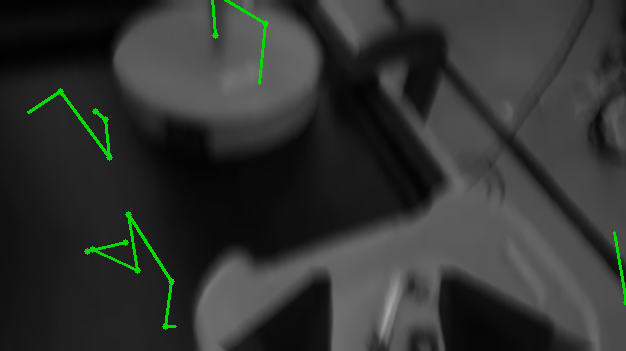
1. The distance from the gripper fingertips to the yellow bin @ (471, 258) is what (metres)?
0.141 meters
